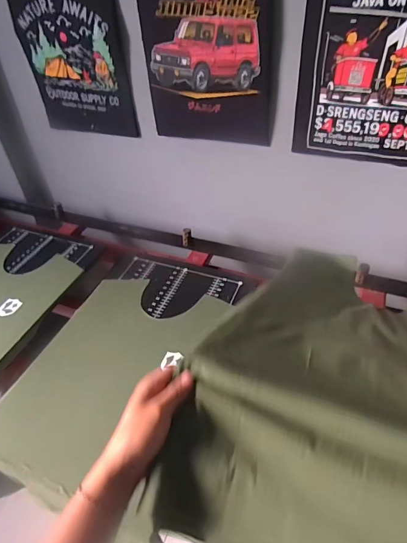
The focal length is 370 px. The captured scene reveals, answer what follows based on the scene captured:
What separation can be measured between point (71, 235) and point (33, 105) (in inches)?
16.73

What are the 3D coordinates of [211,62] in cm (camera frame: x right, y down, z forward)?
(1.8, -45.4, 77.2)

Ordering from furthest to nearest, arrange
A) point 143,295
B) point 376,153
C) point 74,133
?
point 74,133 → point 143,295 → point 376,153

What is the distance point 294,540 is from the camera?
0.363m

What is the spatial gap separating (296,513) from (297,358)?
0.610 ft

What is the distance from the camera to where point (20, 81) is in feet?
3.507

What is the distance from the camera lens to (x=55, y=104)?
1013 millimetres

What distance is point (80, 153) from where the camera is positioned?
1191mm

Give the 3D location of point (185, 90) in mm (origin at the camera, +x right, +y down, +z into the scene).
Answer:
(-43, -426, 839)

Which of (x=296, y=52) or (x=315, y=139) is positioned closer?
(x=296, y=52)

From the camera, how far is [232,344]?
0.507m

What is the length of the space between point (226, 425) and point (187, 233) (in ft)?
2.275

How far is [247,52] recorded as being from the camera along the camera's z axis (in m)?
0.734

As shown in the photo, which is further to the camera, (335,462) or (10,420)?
(10,420)

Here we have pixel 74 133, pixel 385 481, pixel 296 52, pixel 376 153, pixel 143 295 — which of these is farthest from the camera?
pixel 74 133

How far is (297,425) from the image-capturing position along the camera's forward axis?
0.403 meters

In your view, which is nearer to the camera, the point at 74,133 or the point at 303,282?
the point at 303,282

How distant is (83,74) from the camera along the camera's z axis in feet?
3.016

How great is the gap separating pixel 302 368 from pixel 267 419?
0.111m

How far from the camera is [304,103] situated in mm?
764

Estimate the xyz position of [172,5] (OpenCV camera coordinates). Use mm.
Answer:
(-64, -549, 725)

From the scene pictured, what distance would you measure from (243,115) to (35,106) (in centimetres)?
70.6

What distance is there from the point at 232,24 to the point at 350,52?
23.8 cm
